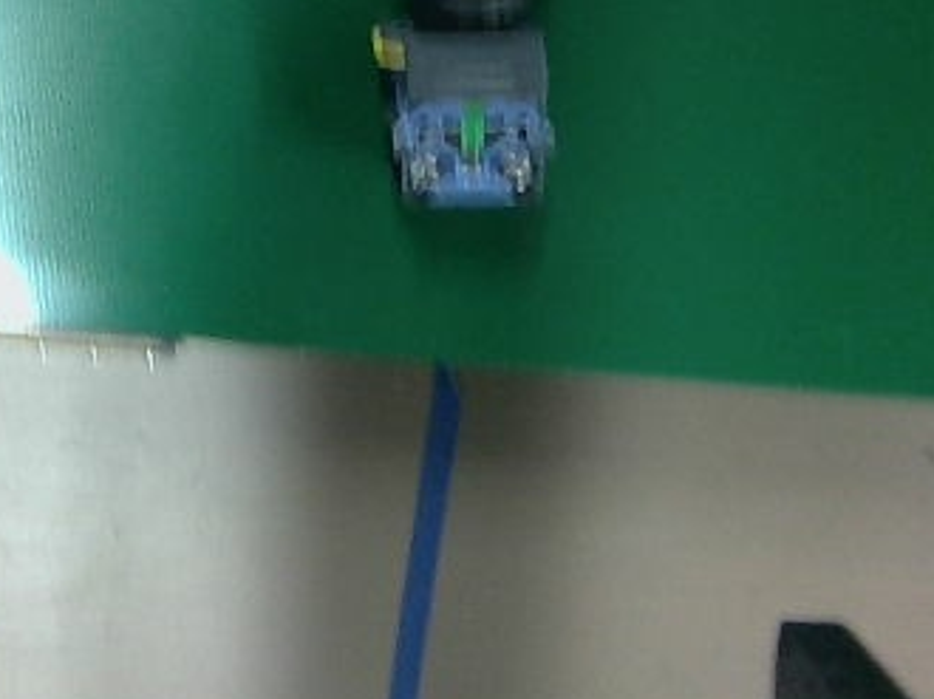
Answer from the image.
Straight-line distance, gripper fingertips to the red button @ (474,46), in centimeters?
18.2 cm

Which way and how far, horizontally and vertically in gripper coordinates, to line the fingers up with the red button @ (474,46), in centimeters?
3.2 cm right / 7.1 cm up

